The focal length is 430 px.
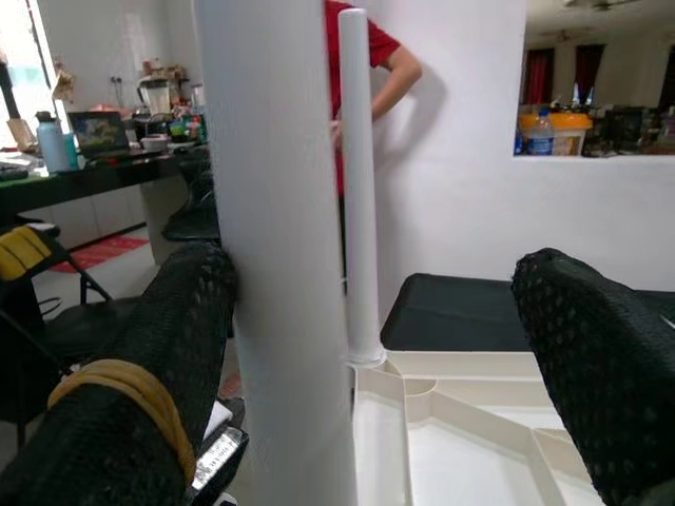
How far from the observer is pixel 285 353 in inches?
3.98

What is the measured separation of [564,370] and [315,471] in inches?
2.59

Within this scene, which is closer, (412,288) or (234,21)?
(234,21)

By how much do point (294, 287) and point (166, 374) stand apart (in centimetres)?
3.9

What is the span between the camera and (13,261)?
110.5 centimetres

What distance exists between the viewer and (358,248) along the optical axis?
441 millimetres

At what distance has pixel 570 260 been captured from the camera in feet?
0.291

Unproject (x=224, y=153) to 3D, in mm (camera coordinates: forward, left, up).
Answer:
(94, 25, 21)

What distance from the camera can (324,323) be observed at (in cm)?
10.4

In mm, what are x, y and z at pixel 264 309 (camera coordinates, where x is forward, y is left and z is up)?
(96, 17, -14)

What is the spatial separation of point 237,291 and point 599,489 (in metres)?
0.077

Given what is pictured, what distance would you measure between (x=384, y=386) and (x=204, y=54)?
1.418 feet

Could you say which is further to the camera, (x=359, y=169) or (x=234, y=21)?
(x=359, y=169)

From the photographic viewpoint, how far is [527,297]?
9.4 centimetres

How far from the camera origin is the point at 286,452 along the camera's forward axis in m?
0.107

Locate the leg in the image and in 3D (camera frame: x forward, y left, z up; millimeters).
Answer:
(274,263), at (95, 14, -4)

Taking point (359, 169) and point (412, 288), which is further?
point (412, 288)

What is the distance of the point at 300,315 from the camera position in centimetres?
9.9
